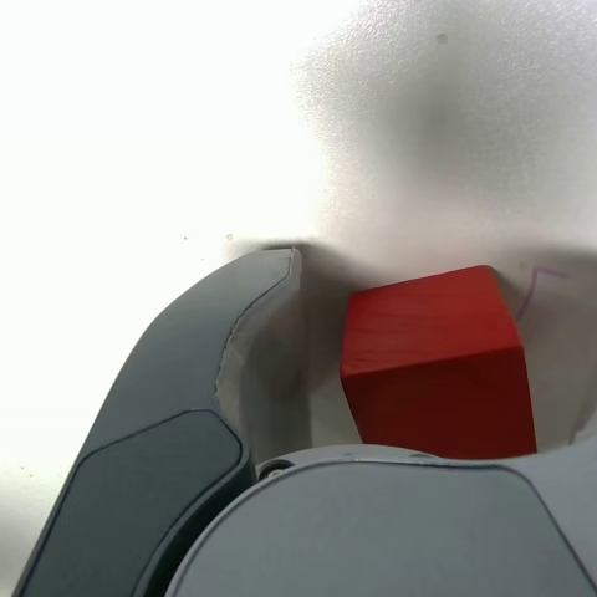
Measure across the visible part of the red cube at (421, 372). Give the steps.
Physical size ≈ 3.9 cm
Endpoints: (343, 385), (523, 357)
Size in pixels = √((523 - 343)² + (385 - 357)²) = 182 px
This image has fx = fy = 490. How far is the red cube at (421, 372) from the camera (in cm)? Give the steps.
Depth = focal length · physical size / size in pixels = 490 · 3.9 / 182 = 10.5 cm
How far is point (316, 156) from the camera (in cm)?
12.5
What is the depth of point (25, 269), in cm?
15.5
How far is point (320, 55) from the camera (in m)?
0.113
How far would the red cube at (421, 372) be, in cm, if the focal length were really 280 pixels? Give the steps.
Depth = focal length · physical size / size in pixels = 280 · 3.9 / 182 = 6.0 cm
